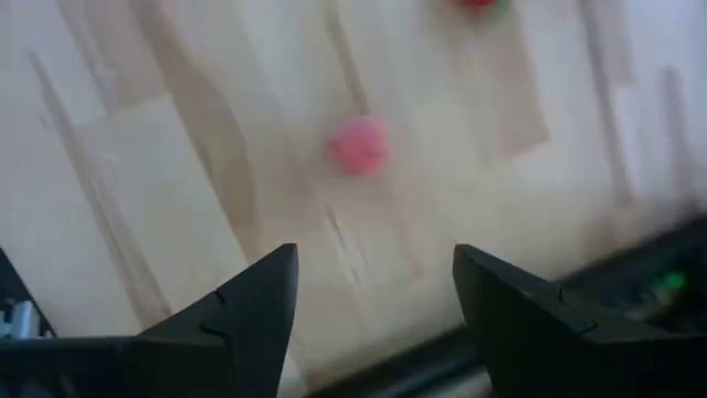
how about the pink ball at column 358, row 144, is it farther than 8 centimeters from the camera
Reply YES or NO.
YES
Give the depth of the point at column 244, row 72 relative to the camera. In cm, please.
16.6 centimeters
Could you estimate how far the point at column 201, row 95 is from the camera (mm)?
165 millimeters
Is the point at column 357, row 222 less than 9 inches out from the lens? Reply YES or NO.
YES
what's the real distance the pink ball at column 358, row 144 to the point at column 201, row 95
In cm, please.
7.7 centimeters
